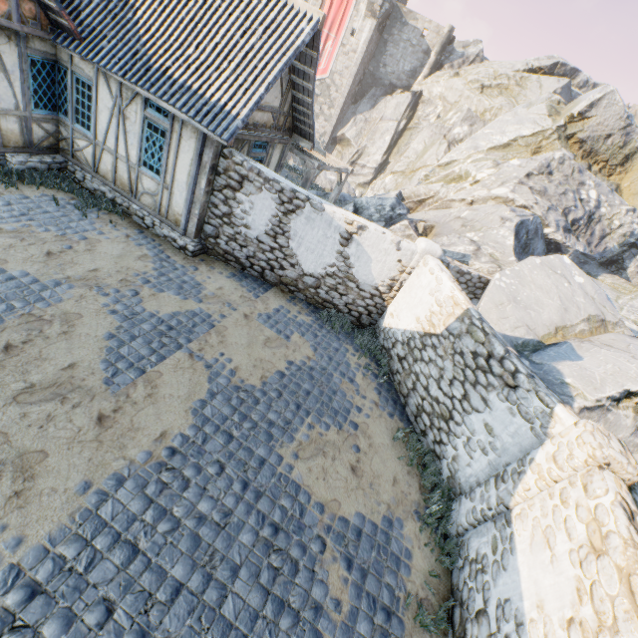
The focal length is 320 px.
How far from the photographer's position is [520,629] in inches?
154

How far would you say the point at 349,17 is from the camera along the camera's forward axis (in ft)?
106

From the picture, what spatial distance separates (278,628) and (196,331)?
532 centimetres

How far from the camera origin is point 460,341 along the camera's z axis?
7125 millimetres

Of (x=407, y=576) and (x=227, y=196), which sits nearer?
(x=407, y=576)

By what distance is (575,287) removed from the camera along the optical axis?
9250mm

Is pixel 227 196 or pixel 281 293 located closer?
pixel 227 196

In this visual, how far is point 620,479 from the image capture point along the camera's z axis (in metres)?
4.23

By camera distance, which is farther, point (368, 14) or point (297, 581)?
point (368, 14)

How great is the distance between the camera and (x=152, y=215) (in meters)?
9.29

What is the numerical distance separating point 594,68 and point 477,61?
1806 inches

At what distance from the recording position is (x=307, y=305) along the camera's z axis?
9.94 metres

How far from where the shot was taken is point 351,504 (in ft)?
18.6

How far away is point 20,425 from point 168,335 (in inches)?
108

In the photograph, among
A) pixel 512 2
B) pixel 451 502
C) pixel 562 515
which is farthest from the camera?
pixel 512 2

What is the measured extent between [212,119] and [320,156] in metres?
6.55

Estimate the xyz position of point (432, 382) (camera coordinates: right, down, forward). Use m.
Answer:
(2.70, 1.51, 7.61)

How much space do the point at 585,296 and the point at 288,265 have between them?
8.60 m

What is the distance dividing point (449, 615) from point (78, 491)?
5.77 m

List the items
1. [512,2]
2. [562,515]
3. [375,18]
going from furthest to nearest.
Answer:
[512,2] > [375,18] > [562,515]

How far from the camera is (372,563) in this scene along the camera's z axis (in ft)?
16.7

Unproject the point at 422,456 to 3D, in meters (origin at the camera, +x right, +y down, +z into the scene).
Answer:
(2.29, 3.05, 7.09)

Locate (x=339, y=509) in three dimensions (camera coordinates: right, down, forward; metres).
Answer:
(0.35, 3.30, 5.51)
